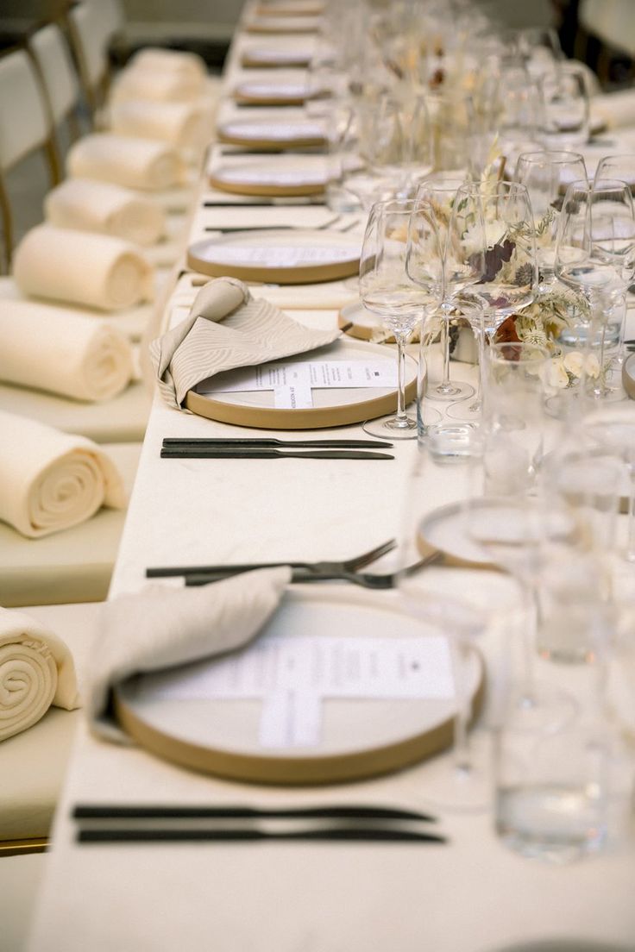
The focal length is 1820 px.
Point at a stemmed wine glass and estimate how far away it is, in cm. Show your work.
Position in the image: (393, 298)
Opposite edges: (392, 199), (399, 439)
Size in the image = √((399 − 392)² + (439 − 199)²) = 240 px
Real size ≈ 22.9 cm
Depth = focal length × real size / size in the image = 1820 × 22.9 / 240 = 173.7 cm
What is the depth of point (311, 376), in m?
1.834
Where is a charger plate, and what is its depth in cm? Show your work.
Position in the image: (342, 719)
Opposite edges: (128, 733), (483, 682)
Size in the image = √((483 − 128)² + (733 − 682)²) = 359 px
Real size ≈ 24.5 cm
Depth = focal length × real size / size in the image = 1820 × 24.5 / 359 = 124.2 cm
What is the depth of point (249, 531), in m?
1.530
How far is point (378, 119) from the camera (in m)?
2.380
